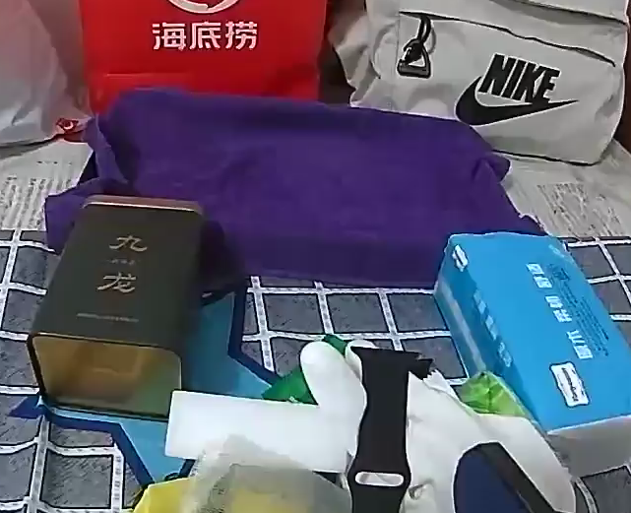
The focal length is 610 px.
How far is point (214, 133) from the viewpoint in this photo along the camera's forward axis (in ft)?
1.776

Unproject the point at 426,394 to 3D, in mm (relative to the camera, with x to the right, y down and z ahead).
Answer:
(52, 62, 269)

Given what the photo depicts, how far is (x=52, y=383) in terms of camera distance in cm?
29.7

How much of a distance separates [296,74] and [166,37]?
0.129 meters

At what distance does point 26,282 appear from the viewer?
36.1 cm

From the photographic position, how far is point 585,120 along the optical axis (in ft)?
1.993

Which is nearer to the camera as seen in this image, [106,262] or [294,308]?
[106,262]

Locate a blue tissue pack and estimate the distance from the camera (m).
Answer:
(544, 340), 0.319 m

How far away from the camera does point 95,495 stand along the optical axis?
0.269m

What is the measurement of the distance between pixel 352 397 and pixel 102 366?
0.412ft

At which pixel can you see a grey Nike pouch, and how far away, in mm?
[490,64], 566 mm

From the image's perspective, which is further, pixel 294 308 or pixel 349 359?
pixel 294 308

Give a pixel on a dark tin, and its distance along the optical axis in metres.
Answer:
[121,300], 0.292 metres

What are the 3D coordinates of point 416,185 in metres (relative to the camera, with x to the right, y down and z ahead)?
(0.090, -0.062, 0.528)

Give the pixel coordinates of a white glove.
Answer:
[451, 458]

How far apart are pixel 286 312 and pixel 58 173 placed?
0.248 metres

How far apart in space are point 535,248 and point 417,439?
0.178 metres

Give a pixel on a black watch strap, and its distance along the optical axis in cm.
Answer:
[382,458], 25.6 cm

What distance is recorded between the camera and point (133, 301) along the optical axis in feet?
0.962

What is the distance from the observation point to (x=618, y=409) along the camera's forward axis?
0.288m

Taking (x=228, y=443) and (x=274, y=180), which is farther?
(x=274, y=180)

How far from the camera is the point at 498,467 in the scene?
99mm

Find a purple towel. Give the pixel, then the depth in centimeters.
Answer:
[303, 172], 51.8 centimeters
